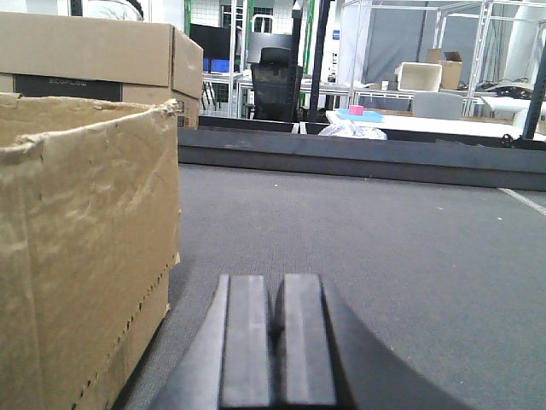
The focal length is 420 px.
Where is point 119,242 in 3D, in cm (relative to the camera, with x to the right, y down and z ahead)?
(-9.4, 3.1, 26.3)

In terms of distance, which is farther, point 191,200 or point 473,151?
point 473,151

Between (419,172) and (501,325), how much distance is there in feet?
2.011

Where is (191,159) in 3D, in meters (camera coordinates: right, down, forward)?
(-0.194, -0.077, 1.018)

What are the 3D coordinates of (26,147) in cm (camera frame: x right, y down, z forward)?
(-9.2, -1.6, 16.0)

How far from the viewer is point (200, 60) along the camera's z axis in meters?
1.205

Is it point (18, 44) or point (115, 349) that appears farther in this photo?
point (18, 44)

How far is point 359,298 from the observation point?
0.468 meters

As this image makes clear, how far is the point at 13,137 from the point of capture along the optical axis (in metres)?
0.392

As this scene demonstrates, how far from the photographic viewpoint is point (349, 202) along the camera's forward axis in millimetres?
785

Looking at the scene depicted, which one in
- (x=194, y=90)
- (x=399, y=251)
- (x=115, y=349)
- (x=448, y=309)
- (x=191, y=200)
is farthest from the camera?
(x=194, y=90)

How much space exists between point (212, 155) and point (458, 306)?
26.90 inches

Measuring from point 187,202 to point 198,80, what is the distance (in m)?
0.572

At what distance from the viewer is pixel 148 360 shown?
0.349 metres

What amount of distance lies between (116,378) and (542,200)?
34.95 inches

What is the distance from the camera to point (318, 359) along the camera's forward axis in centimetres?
8.1

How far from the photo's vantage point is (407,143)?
101.2 cm

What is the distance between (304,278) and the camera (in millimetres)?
108

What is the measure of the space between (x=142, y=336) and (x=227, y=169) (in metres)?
0.699

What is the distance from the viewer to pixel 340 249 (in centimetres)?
58.3

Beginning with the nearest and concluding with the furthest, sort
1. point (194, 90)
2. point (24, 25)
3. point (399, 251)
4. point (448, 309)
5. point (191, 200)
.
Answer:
point (448, 309) → point (399, 251) → point (191, 200) → point (24, 25) → point (194, 90)

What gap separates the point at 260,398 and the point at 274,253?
1.609 ft
